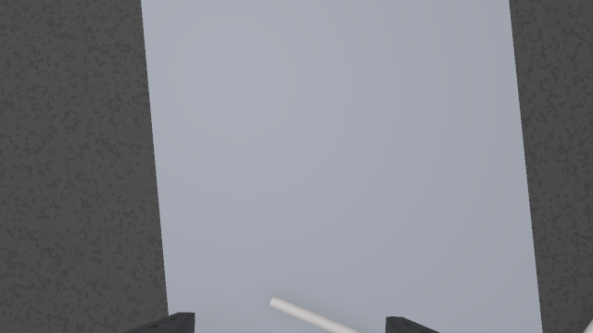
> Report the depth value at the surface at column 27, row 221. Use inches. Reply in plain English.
9.3in or so.
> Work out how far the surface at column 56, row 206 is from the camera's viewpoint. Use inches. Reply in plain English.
9.3in, roughly.
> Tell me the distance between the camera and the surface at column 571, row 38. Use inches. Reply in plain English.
Roughly 9.3in from the viewpoint.
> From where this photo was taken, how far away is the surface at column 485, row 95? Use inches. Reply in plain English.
About 9.3in.
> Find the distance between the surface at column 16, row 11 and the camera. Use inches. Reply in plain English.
About 9.4in.
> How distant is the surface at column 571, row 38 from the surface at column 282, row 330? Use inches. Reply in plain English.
Best guess: 9.2in.
